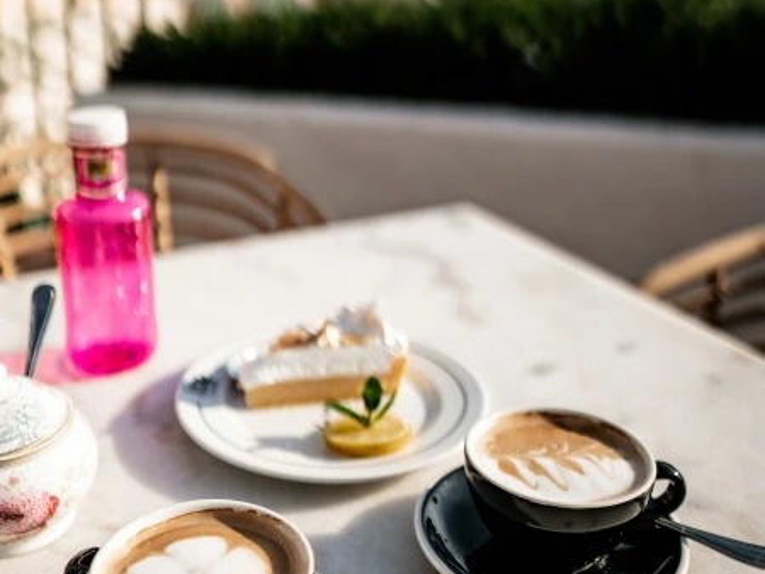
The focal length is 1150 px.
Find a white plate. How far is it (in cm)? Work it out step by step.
Location: (301, 432)
Edge pixels: (182, 425), (478, 418)
Span in the image = sqrt((478 - 182)^2 + (425 - 418)^2) = 296 px
Actual span: about 19.4 cm
Distance = focal length * actual span / span in the image = 1150 * 19.4 / 296 = 75.4 cm
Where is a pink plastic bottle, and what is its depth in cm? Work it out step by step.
Location: (106, 250)
Edge pixels: (96, 107), (113, 372)
Span in the image = sqrt((113 - 96)^2 + (372 - 107)^2) = 266 px
Actual span: about 18.9 cm
Distance = focal length * actual span / span in the image = 1150 * 18.9 / 266 = 81.7 cm
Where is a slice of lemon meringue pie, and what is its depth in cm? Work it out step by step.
Location: (325, 360)
Edge pixels: (240, 386), (405, 338)
Span in the image = sqrt((405 - 240)^2 + (386 - 338)^2) = 172 px
Actual span: about 11.6 cm
Distance = focal length * actual span / span in the image = 1150 * 11.6 / 172 = 77.6 cm
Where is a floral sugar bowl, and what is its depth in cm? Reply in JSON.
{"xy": [4, 464], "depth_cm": 60.9}
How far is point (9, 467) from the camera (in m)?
0.609
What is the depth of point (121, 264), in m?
0.823
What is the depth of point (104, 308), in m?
0.839
